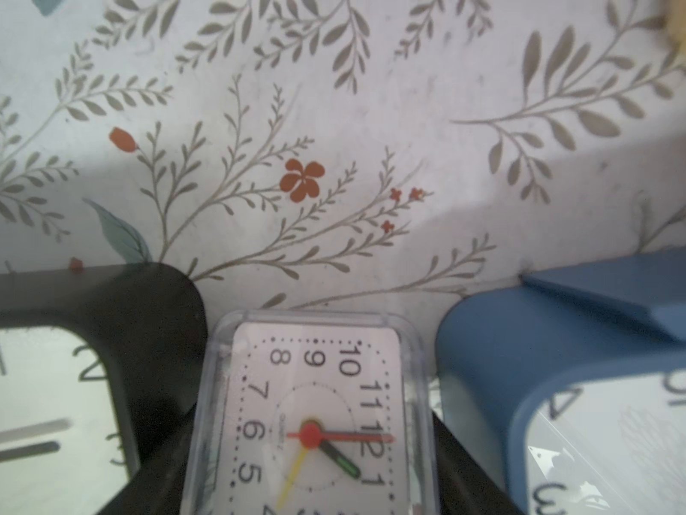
<question>For the fingers to point straight at the black clock near 15,401, how much horizontal and vertical travel is needed, in cm? Number only. Use signs: + is left and up.</question>
<answer>(8.9, 1.2)</answer>
<question>Does the end effector need a leftward or rightward shift to align with the blue square clock near 572,365?</question>
<answer>right</answer>
<question>vertical offset, wrist-cam image, gripper line to the blue square clock near 572,365
Use cm. Number only. Use signs: + is up.</question>
<answer>4.0</answer>
